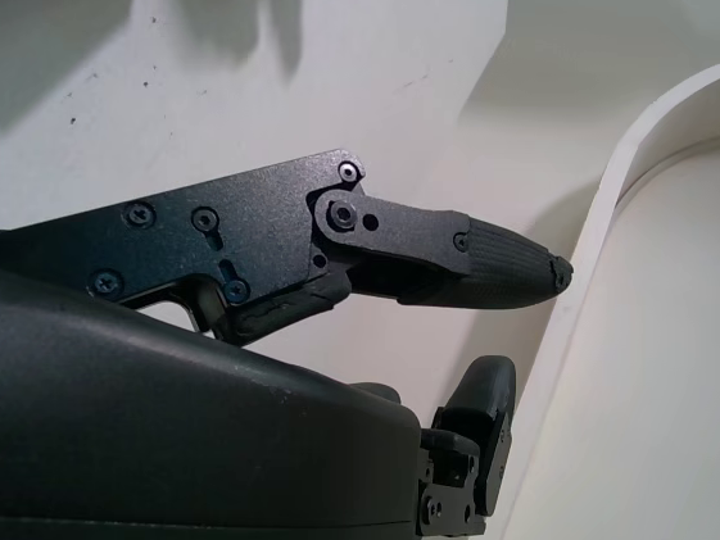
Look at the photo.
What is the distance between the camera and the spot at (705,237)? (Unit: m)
I'd say 0.943 metres.

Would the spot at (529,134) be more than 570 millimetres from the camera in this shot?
Yes

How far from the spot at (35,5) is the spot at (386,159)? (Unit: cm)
About 44.6 centimetres.

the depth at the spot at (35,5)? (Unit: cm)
22.8 centimetres.

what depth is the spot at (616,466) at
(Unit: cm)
It's about 73.8 centimetres away.

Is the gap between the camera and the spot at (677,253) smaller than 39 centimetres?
No

